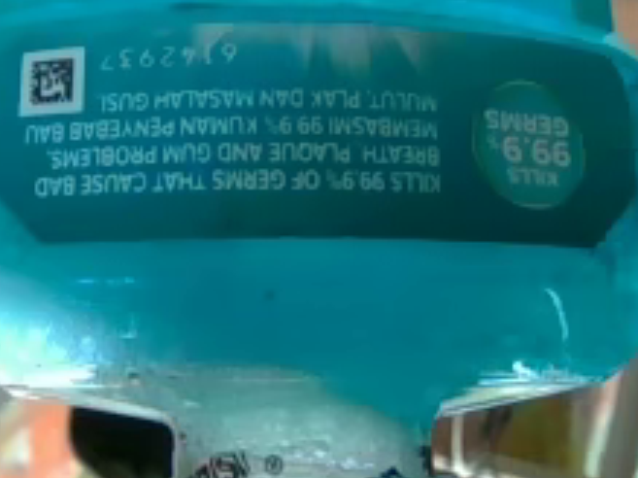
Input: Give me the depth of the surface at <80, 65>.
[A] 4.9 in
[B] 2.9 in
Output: [B]
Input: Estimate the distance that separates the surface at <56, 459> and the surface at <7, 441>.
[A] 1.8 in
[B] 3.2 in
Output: [B]
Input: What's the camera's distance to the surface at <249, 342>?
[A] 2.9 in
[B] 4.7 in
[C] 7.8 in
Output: [A]
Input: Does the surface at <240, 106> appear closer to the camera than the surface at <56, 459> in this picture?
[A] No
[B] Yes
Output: [B]
